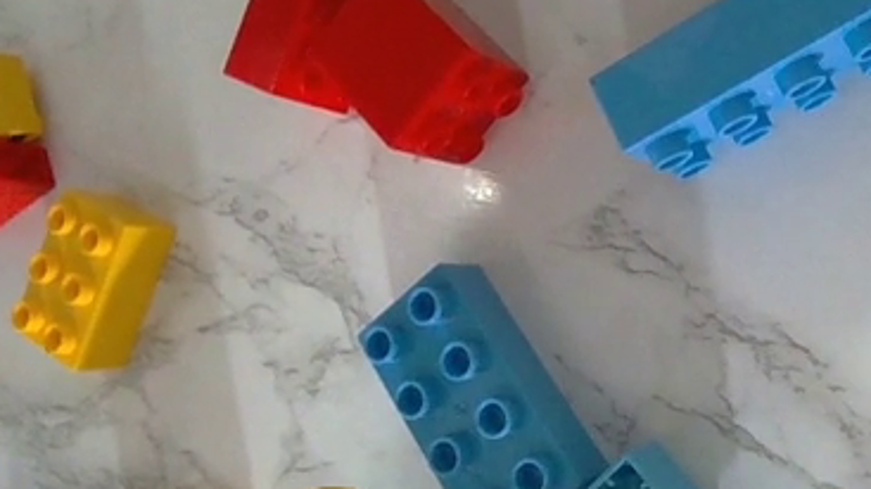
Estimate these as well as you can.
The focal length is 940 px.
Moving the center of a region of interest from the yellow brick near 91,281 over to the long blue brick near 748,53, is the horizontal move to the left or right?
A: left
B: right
B
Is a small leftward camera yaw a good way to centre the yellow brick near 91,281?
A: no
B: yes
B
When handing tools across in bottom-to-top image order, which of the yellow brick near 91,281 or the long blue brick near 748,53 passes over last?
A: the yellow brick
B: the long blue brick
B
